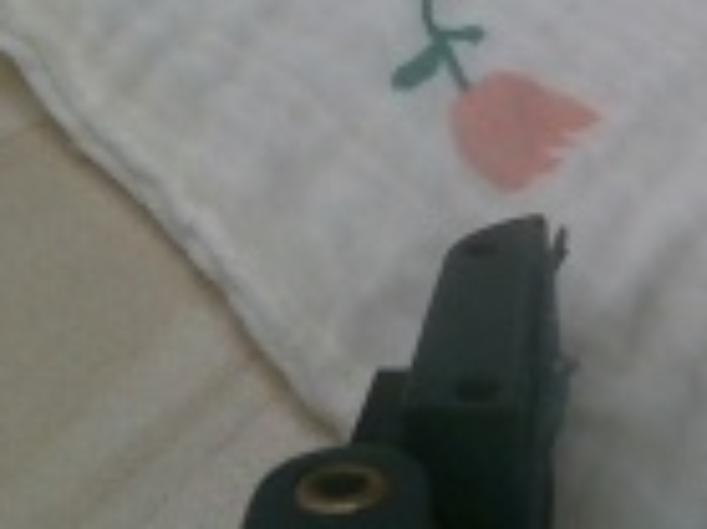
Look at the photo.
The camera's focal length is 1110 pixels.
distance camera the surface at (114, 409)
Use millimeters.
115
Work out how far the surface at (134, 83) is from the camera's viewpoint. Use millimeters.
134
i need the depth for the surface at (114, 363)
Use millimeters.
117
Guess how far the surface at (170, 221) is from the lens. Use millimeters.
125
Find the depth of the surface at (63, 429). Use millimeters.
114
closest to cam between the surface at (511, 200) and the surface at (455, 511)?
surface at (455, 511)
what is distance between the surface at (170, 221) and the surface at (63, 429)
Use millimeters.
25
How far from the surface at (455, 511) is the surface at (114, 363)? Use millimeters.
54
